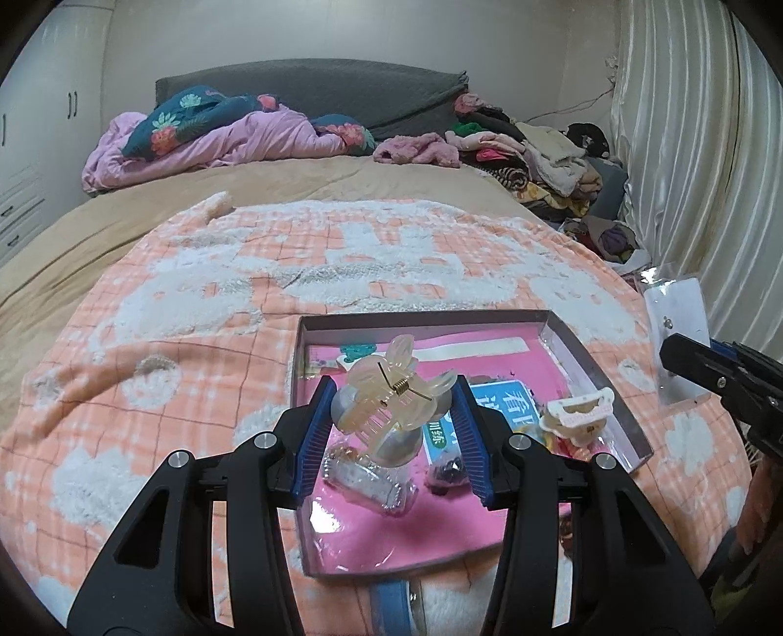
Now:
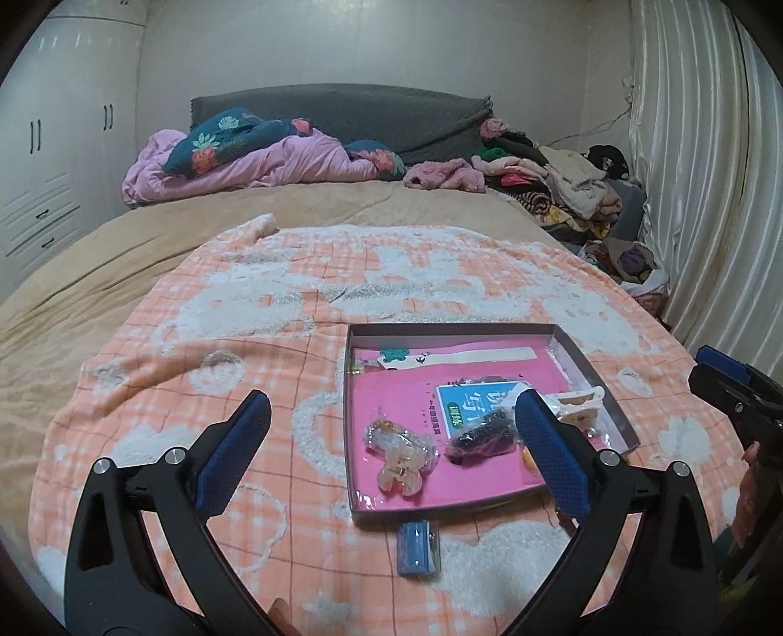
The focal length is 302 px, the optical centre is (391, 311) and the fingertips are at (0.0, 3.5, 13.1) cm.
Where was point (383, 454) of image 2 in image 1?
[345, 491]
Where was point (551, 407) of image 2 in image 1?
[555, 417]
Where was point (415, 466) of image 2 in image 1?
[386, 506]
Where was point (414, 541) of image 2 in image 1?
[391, 607]
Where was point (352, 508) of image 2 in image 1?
[306, 568]
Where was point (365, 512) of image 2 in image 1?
[326, 575]
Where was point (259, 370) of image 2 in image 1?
[196, 378]
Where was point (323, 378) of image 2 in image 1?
[271, 386]
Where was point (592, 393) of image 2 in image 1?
[600, 396]
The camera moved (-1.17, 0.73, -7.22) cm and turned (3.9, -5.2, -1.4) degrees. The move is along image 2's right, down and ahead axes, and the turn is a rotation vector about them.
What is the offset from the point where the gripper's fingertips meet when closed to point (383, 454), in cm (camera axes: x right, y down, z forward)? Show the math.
Match in image 1: (345, 491)
Lens distortion: too large to triangulate
Estimated depth ≈ 24.7 cm
Right of the camera ≈ -0.6 cm
Down from the camera ≈ 12.7 cm
From the fingertips = (right, down, depth) - fingertips = (-0.6, 12.7, 24.7) - (0.0, 3.5, 13.1) = (-0.6, 9.2, 11.6) cm
Between the fingers? no
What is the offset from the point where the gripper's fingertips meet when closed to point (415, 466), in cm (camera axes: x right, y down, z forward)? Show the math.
Match in image 1: (386, 506)
Lens distortion: too large to triangulate
Estimated depth ≈ 21.8 cm
Right of the camera ≈ 2.0 cm
Down from the camera ≈ 12.4 cm
From the fingertips = (right, down, depth) - fingertips = (2.0, 12.4, 21.8) - (0.0, 3.5, 13.1) = (2.0, 8.9, 8.7) cm
Between the fingers? no
